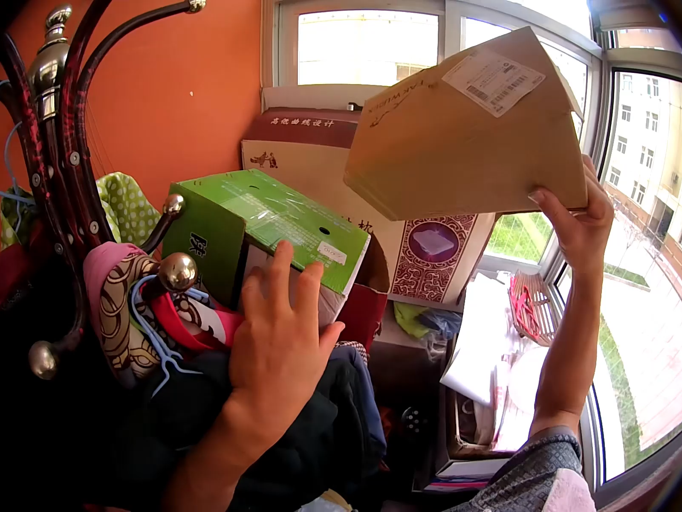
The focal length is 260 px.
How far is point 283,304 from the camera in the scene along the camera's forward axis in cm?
23.2

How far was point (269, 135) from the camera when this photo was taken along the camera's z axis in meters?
0.599

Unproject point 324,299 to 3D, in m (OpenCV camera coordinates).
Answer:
(-0.019, 0.048, 0.287)

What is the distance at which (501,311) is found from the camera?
0.658m

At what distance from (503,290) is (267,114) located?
2.928 ft

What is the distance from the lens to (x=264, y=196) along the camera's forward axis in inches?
14.25

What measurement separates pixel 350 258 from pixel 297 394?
188mm

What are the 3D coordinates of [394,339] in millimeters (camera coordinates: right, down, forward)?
(192, 300, 901)

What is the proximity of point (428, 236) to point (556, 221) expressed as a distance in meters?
0.443

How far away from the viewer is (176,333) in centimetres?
19.4

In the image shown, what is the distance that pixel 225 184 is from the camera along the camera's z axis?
0.334 metres

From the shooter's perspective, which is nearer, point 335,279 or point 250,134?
point 335,279

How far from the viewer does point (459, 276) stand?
2.272 ft

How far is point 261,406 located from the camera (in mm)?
190

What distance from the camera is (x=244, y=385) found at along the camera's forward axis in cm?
19.9

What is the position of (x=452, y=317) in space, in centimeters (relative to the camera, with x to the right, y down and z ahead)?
(40.4, 22.4, 87.3)

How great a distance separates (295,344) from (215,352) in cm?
8.2

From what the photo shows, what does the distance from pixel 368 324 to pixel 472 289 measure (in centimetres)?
39.1

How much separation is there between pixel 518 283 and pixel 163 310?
2.803ft
